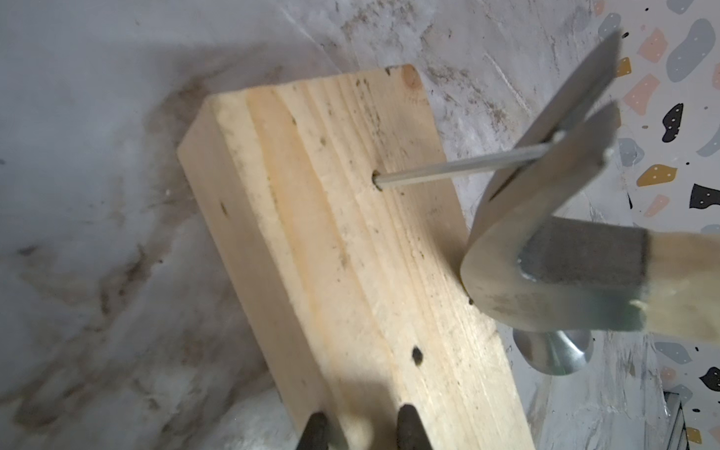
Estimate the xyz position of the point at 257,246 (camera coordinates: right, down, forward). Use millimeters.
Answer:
(-26, 5, 82)

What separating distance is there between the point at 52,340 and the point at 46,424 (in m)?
0.018

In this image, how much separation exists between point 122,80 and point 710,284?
0.161 m

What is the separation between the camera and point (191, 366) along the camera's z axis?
0.096m

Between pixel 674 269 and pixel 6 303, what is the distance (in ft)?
0.527

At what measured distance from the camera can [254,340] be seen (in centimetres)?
10.8

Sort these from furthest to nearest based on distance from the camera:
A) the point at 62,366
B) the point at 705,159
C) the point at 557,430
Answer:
the point at 705,159
the point at 557,430
the point at 62,366

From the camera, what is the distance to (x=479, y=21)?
23.5 cm

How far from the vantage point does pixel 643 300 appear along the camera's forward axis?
0.088m

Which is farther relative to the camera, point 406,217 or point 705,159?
point 705,159

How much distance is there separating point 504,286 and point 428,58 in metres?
0.138

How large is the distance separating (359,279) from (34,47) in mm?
100

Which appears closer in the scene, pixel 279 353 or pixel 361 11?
pixel 279 353

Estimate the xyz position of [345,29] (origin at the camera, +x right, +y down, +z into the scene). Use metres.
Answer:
(-0.007, -0.081, 0.153)

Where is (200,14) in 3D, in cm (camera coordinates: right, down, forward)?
(-5.3, -6.5, 11.2)

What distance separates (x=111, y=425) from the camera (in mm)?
82

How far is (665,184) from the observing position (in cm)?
45.9

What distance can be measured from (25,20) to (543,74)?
0.332 meters

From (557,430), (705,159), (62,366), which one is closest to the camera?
(62,366)

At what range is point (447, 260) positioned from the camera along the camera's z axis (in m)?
0.116

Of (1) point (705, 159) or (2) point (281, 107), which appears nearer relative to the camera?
(2) point (281, 107)

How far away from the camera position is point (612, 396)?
0.320m

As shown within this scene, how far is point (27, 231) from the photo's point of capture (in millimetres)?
78
